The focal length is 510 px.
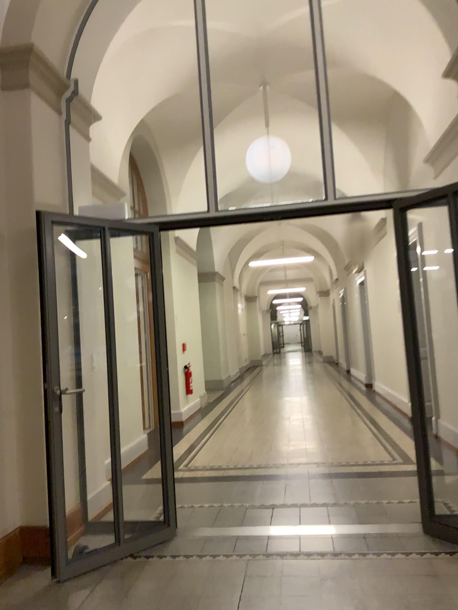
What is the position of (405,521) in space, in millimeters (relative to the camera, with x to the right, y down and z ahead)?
(1157, 1457, 3301)

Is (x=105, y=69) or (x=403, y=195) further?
(x=105, y=69)

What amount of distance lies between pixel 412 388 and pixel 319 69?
89.7 inches

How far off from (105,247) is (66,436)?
1.28 metres

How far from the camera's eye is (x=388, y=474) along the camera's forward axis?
4.35 meters

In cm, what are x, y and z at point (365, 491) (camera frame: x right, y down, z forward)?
(107, 151, 397)

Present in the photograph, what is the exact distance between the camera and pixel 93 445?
3.95m

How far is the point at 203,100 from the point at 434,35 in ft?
6.89

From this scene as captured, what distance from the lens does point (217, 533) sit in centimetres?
332

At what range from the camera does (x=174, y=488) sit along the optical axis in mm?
4328

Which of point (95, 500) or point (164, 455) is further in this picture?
point (95, 500)

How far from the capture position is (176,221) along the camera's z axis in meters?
3.51

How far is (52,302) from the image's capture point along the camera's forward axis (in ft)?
9.78

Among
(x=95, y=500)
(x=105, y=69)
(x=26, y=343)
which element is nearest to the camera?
(x=26, y=343)

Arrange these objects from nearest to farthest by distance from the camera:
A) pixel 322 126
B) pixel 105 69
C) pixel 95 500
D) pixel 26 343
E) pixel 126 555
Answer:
pixel 126 555
pixel 26 343
pixel 322 126
pixel 95 500
pixel 105 69

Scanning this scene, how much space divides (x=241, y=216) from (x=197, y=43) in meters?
1.34

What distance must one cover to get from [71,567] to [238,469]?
2.10 metres

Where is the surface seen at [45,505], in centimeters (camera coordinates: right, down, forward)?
(-113, 128, 313)

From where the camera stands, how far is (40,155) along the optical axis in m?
3.53

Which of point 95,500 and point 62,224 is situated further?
point 95,500

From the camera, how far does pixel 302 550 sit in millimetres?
2982

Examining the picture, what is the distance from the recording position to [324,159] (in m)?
3.53

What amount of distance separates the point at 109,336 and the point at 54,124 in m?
1.59
